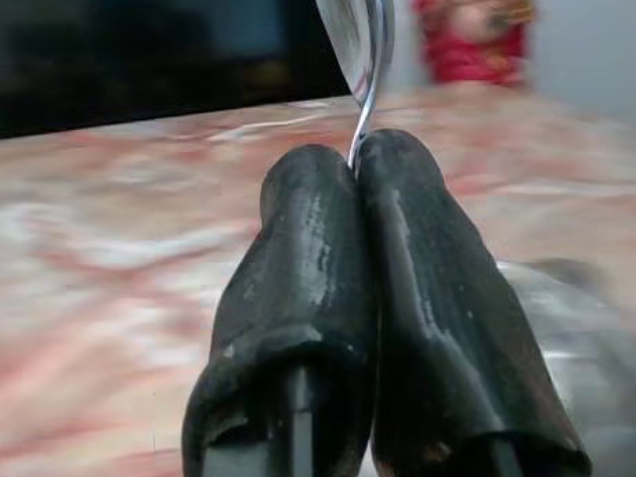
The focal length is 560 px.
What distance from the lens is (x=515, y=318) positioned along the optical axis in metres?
0.069

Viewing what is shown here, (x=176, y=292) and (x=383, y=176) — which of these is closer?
(x=383, y=176)

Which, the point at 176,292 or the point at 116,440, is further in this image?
the point at 176,292

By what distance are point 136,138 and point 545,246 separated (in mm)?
677

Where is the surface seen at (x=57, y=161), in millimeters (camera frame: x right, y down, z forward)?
(-392, -117, 848)

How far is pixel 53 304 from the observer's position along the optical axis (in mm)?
389

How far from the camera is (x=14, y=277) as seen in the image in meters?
0.435

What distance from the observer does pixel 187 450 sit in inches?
2.85

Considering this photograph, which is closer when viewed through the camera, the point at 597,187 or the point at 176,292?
the point at 176,292

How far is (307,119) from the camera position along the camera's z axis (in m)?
0.869

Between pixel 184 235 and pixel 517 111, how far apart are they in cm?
57.9

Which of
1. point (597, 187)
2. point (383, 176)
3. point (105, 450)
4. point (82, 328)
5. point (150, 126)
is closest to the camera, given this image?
point (383, 176)

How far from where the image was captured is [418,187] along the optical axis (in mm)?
79

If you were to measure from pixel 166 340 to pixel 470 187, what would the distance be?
31.9 centimetres

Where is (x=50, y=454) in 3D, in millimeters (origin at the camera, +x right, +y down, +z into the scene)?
(-124, 100, 268)

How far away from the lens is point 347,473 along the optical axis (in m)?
0.075

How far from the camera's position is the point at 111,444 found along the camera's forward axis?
270 mm

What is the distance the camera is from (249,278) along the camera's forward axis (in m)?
0.071

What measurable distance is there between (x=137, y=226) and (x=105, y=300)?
0.439 feet

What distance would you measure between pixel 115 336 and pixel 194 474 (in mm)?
300

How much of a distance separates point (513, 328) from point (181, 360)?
27.7 centimetres

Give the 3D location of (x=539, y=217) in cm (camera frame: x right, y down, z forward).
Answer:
(18.0, -1.7, 44.9)

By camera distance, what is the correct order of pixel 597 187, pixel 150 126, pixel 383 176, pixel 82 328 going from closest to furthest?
pixel 383 176, pixel 82 328, pixel 597 187, pixel 150 126
